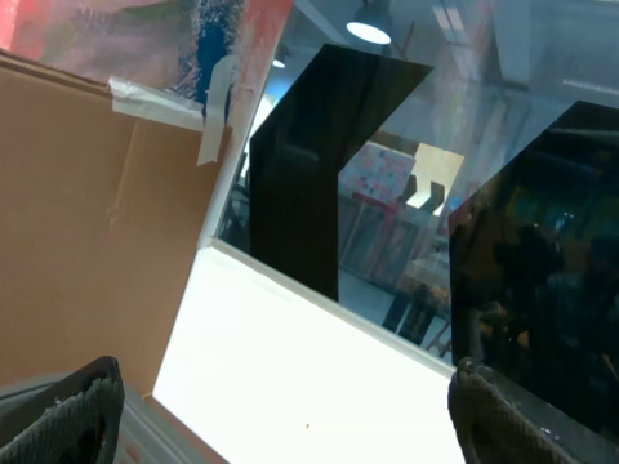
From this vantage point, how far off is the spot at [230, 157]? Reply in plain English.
The spot at [230, 157] appears at a camera distance of 31.3 in.
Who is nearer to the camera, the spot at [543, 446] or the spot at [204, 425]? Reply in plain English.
In the depth comparison of the spot at [543, 446] and the spot at [204, 425], the closer one is the spot at [543, 446].
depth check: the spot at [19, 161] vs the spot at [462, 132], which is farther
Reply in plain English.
Of the spot at [19, 161] and the spot at [462, 132], the one farther from the camera is the spot at [462, 132].
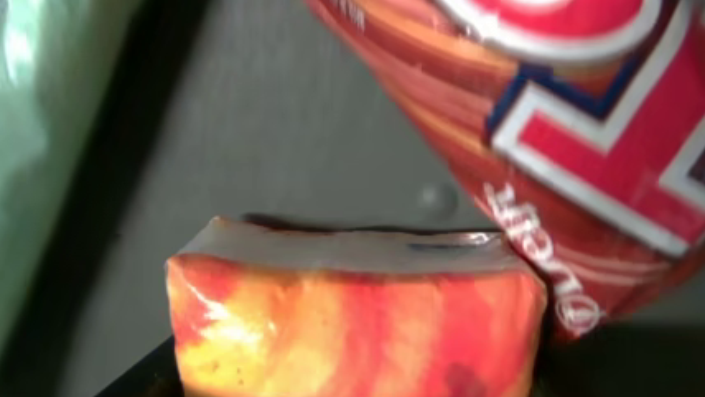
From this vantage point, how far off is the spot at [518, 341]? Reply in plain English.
The spot at [518, 341] appears at a camera distance of 2.8 in.
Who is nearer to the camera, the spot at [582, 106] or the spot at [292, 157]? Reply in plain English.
In the depth comparison of the spot at [582, 106] and the spot at [292, 157], the closer one is the spot at [582, 106].
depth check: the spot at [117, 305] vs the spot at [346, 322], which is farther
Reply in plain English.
Of the spot at [117, 305] and the spot at [346, 322], the one farther from the camera is the spot at [117, 305].
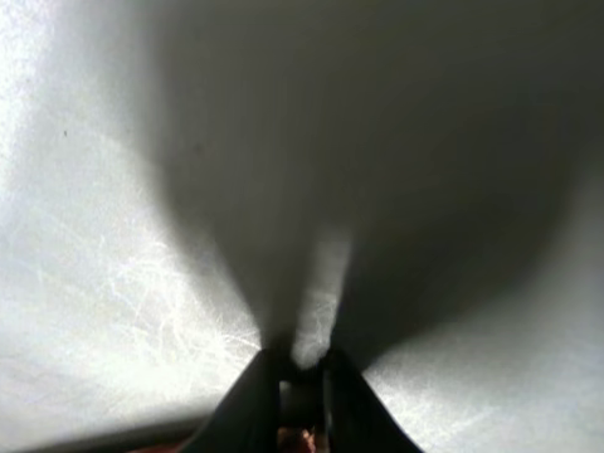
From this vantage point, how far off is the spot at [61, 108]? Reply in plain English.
The spot at [61, 108] appears at a camera distance of 2.9 in.
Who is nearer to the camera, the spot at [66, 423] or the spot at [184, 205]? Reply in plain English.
In the depth comparison of the spot at [66, 423] and the spot at [184, 205], the closer one is the spot at [184, 205].
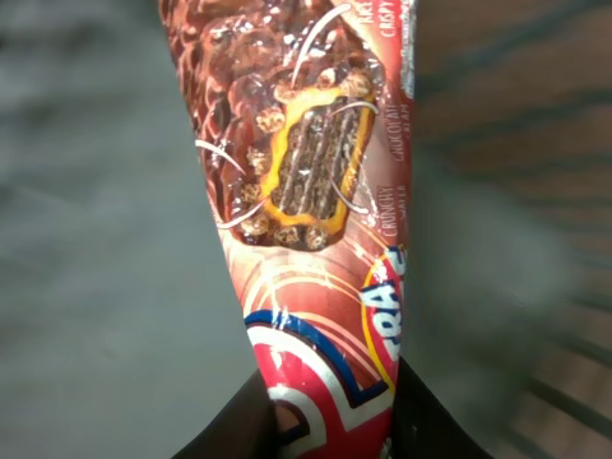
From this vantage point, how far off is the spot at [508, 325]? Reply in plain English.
The spot at [508, 325] appears at a camera distance of 10.9 in.
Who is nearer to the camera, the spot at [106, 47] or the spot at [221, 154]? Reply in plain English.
In the depth comparison of the spot at [106, 47] and the spot at [221, 154], the closer one is the spot at [221, 154].
